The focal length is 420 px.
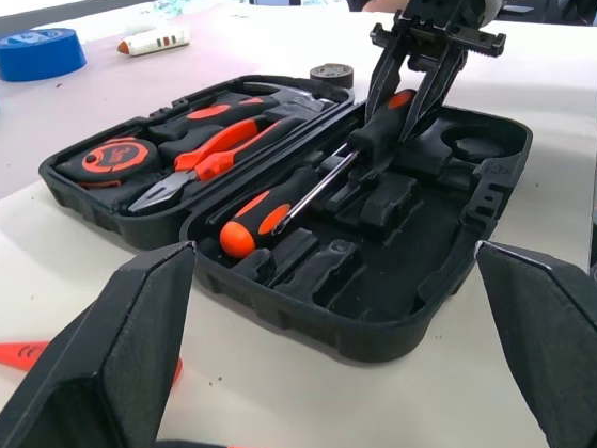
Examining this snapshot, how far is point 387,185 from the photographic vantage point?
0.861 feet

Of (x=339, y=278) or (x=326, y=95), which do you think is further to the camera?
(x=326, y=95)

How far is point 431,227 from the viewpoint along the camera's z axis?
0.245 metres

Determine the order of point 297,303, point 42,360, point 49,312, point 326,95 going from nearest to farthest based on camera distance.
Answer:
point 42,360, point 297,303, point 49,312, point 326,95

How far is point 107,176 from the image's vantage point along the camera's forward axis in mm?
282

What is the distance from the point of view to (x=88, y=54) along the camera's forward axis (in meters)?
0.653

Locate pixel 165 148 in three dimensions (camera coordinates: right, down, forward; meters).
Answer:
(-0.099, -0.056, 0.316)

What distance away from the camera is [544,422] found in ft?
0.247

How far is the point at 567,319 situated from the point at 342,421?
0.114 meters

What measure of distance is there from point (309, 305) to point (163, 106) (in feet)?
1.163

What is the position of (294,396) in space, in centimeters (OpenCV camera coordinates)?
(-0.2, 7.1, 17.1)

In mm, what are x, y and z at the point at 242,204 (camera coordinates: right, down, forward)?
(-33, -12, 257)

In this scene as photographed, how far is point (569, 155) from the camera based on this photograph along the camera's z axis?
328 mm

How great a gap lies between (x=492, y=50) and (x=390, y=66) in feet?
0.225

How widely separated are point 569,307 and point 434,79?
0.845 ft

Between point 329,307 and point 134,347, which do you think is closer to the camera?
point 134,347

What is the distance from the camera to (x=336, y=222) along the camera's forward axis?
0.817 ft

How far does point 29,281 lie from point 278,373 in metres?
0.157

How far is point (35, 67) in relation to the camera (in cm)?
55.5

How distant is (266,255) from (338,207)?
60 mm

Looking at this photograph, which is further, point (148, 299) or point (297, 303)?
point (297, 303)

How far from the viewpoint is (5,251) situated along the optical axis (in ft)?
0.853

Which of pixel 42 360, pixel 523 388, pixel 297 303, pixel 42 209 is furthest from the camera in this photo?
pixel 42 209
